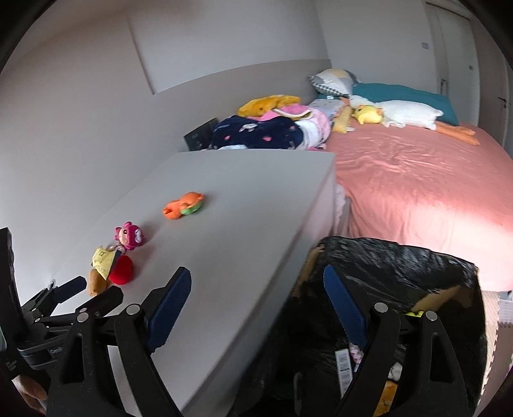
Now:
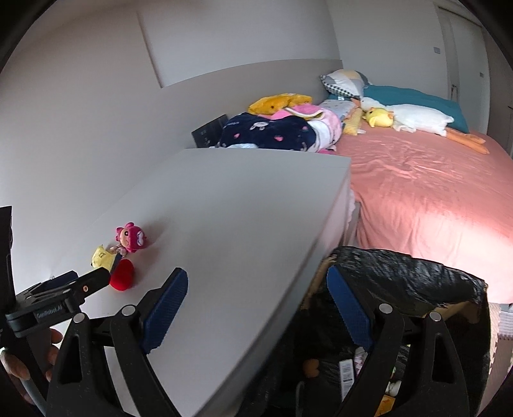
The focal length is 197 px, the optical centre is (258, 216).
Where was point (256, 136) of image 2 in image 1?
[246, 137]
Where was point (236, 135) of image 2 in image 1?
[227, 137]
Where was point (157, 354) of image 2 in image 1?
hidden
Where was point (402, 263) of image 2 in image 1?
[389, 250]
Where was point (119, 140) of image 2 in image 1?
[114, 146]
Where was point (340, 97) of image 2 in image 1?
[329, 96]
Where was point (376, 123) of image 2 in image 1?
[365, 120]
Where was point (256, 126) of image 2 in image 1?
[245, 128]
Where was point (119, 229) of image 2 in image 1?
[117, 229]
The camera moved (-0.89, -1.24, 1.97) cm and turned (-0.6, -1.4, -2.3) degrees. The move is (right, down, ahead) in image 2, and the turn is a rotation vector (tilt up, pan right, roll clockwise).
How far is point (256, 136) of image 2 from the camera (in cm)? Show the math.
In image 1: (246, 137)
Lens distortion: small
Corrected for the turn = (246, 137) rotated by (0.6, 1.4, 2.3) degrees = (254, 134)
Shift in x = 254 - 256 = -2 px, too small to triangulate
Depth by eye ≈ 52.0 cm
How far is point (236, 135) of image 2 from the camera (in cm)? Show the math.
In image 1: (227, 137)
Lens distortion: too large to triangulate
Depth by eye ≈ 56.7 cm
